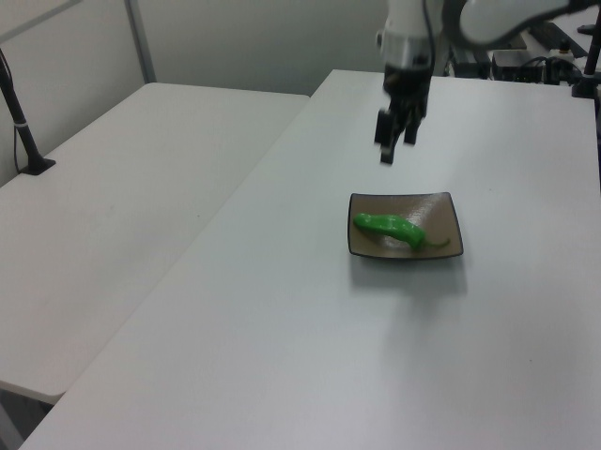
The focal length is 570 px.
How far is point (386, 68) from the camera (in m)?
0.914
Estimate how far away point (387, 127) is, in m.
0.912
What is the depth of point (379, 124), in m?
0.918
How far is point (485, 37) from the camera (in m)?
0.748
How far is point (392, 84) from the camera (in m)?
0.910
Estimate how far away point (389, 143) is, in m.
0.925
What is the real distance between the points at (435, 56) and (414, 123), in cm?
15.5
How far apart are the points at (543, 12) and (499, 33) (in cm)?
5.8
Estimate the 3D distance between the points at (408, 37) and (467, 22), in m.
0.122
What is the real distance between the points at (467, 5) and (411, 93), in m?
0.191
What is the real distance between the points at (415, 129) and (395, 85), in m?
0.133
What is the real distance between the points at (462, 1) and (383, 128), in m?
0.237
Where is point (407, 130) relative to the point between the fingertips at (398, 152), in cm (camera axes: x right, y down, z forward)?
1.9, -4.1, 2.0
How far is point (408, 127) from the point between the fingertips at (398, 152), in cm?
5.2
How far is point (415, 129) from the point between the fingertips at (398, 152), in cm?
5.3
